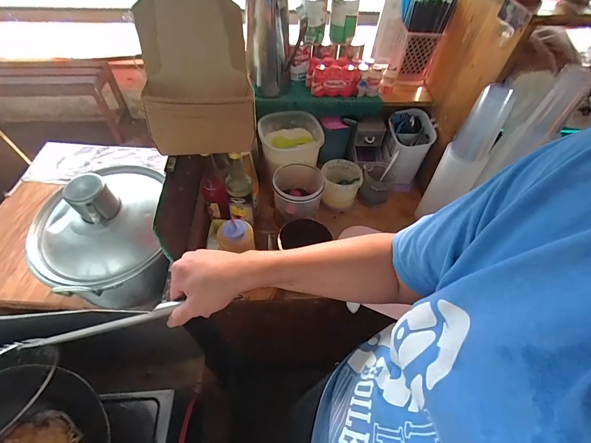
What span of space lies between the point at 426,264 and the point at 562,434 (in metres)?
0.199

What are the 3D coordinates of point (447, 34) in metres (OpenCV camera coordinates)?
(0.386, -0.473, 0.775)

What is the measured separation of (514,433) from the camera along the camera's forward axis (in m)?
0.173

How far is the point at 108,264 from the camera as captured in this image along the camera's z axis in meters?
0.661

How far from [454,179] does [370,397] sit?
600 millimetres

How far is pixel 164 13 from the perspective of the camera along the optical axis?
1.738ft

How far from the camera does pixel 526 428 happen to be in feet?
0.558

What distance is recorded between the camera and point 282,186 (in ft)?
2.709

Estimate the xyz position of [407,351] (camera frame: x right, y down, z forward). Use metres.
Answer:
(0.100, 0.116, 0.274)

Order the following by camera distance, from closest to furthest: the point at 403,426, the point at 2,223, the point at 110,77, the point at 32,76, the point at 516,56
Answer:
the point at 403,426 → the point at 516,56 → the point at 2,223 → the point at 32,76 → the point at 110,77

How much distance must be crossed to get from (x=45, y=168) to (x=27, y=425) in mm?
846

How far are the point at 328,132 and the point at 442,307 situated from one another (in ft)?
2.373

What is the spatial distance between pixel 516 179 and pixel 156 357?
0.780 meters

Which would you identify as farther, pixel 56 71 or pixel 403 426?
pixel 56 71

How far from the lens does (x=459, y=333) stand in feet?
0.766

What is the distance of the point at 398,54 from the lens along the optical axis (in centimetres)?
87.7

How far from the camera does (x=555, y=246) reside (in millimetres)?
194

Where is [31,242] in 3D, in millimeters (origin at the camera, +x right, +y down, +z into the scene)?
(-569, 45, 660)

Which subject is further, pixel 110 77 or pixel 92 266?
pixel 110 77

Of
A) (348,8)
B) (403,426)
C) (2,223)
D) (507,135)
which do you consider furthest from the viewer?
(2,223)

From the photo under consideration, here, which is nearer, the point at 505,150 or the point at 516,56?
the point at 516,56

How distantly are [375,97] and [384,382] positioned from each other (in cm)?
75.0

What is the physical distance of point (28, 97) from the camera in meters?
2.119
